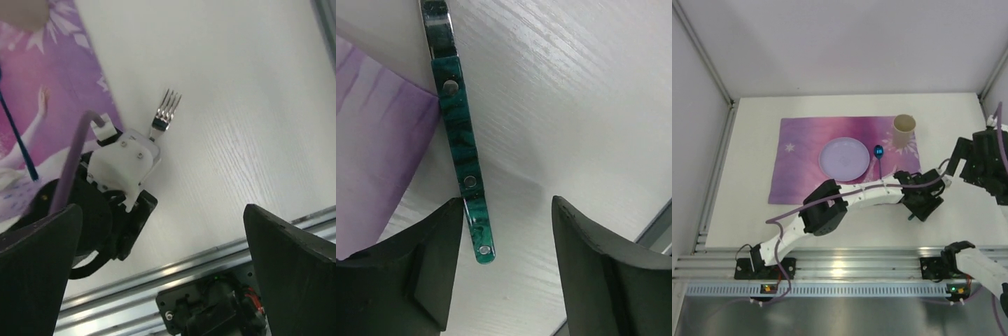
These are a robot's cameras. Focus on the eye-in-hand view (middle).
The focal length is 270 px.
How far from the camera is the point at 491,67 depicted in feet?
0.403

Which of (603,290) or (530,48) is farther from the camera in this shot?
(530,48)

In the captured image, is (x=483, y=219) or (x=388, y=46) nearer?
(x=388, y=46)

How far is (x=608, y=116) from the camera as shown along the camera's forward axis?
0.145 m

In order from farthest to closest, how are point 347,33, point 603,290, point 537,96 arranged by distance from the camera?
point 537,96 > point 347,33 > point 603,290

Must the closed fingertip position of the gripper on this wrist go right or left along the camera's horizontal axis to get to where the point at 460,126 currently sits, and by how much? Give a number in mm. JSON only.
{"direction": "left", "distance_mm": 22}

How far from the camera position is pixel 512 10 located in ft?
0.378

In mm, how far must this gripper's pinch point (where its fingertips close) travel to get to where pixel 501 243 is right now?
30

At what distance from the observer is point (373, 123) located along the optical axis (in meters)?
0.119

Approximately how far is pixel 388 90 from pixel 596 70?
0.097 metres

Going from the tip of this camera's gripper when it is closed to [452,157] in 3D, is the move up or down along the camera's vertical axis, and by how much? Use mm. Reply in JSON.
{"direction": "up", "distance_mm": 25}

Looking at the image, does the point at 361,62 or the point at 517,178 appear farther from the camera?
the point at 517,178

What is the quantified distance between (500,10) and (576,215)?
92mm

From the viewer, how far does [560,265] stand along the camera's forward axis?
123 millimetres

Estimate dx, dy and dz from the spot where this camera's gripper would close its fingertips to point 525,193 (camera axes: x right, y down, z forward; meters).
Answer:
(0.011, -0.005, 0.004)

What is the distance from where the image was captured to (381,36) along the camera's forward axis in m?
0.109

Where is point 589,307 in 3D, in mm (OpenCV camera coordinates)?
(25, 41, 80)

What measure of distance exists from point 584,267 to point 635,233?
0.399ft

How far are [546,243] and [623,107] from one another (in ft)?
0.302

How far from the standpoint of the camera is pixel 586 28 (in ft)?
0.409

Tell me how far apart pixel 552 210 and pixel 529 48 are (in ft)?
0.269

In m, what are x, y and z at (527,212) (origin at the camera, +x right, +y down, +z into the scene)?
(0.014, 0.026, 0.159)

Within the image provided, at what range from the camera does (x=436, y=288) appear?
0.093 meters

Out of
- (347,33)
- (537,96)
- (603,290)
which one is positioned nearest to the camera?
(603,290)

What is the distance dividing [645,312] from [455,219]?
0.087 meters

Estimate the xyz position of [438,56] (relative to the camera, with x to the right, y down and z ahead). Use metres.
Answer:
(-0.027, -0.047, 0.114)

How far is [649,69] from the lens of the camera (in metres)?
0.139
